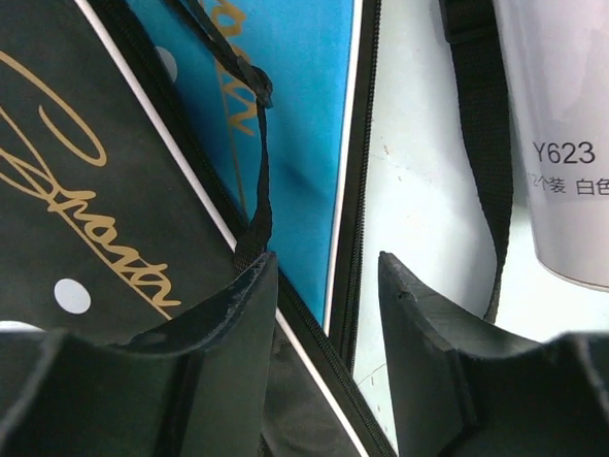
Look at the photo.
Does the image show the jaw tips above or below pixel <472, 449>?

Above.

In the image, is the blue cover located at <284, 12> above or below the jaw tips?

Above.

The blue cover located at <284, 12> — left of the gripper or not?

Yes.

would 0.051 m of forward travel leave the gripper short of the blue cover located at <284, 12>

Yes.

